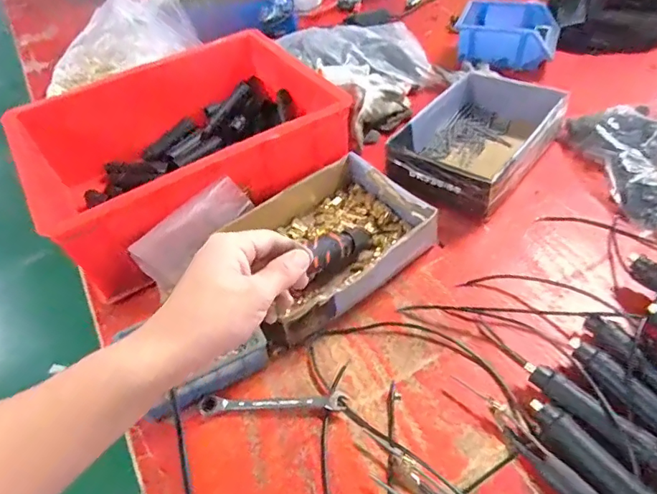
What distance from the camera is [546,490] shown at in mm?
413

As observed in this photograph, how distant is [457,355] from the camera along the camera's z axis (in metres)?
0.52

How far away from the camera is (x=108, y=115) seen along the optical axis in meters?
0.72

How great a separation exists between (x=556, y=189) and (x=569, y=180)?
28mm

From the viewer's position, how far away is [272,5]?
1067 mm

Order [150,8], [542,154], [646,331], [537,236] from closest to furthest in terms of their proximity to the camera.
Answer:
[646,331] → [537,236] → [542,154] → [150,8]

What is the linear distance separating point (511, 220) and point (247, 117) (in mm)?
438

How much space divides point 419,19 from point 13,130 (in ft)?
2.85

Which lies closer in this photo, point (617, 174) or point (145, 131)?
point (617, 174)

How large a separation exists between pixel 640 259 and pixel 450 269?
0.21 m

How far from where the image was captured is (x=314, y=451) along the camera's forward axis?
0.46m

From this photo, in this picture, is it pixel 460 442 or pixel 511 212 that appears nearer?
pixel 460 442

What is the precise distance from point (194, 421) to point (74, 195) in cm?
46.0

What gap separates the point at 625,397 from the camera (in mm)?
433

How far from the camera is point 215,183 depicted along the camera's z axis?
1.901 feet

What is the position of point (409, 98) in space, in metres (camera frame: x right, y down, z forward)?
(0.144, -0.264, 0.842)

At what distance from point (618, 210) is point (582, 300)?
17.0 centimetres

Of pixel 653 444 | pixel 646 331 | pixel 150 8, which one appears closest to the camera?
pixel 653 444

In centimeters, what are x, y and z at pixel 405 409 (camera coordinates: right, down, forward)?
(7.8, 16.5, 47.9)

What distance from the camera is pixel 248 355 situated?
491 millimetres

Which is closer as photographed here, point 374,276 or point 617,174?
point 374,276

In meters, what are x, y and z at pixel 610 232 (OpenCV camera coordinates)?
(0.364, -0.018, 0.611)

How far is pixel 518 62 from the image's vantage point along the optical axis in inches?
34.93
